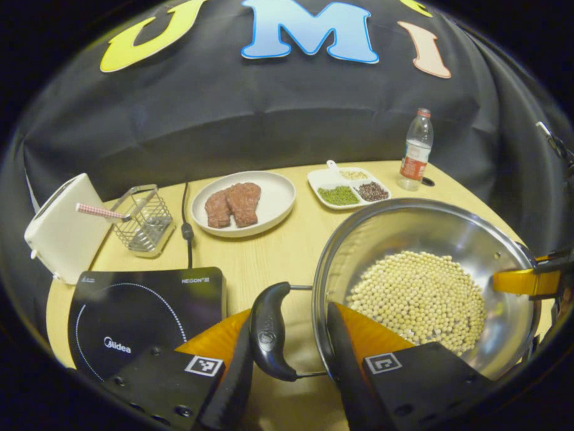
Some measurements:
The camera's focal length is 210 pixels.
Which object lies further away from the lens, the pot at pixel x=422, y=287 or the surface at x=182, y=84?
the surface at x=182, y=84
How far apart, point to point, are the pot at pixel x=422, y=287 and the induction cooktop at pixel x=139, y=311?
345 millimetres
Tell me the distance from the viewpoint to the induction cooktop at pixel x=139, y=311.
159 millimetres
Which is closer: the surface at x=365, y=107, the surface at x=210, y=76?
the surface at x=210, y=76
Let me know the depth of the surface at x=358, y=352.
74 millimetres
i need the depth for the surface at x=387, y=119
478 millimetres
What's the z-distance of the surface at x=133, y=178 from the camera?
477 millimetres
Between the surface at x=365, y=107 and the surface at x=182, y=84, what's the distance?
488 millimetres
